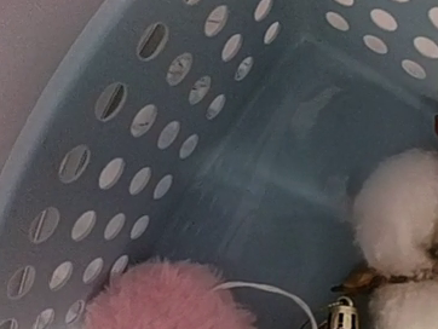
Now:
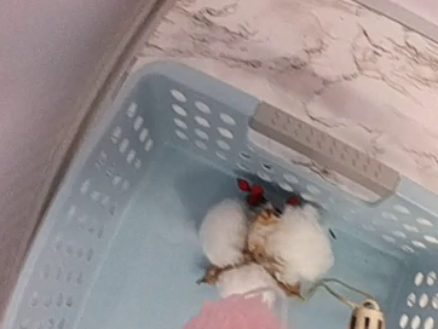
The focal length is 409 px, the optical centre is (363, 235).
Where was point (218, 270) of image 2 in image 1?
[378, 279]
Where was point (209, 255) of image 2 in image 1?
[372, 253]
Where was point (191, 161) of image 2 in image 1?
[347, 72]
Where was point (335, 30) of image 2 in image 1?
out of view
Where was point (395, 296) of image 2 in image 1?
out of view
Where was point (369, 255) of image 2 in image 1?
out of view
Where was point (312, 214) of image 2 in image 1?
out of view
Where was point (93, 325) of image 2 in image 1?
out of view
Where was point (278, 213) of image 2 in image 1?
out of view
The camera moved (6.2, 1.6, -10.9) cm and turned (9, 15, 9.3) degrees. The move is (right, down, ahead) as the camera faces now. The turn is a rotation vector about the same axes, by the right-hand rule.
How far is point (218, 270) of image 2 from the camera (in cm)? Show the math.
Same point in image 1: (378, 279)
Lens distortion: too large to triangulate
Depth by eye ≈ 23.5 cm
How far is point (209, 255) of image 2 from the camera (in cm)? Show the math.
Same point in image 1: (372, 253)
Lens distortion: too large to triangulate
Depth by eye ≈ 23.1 cm
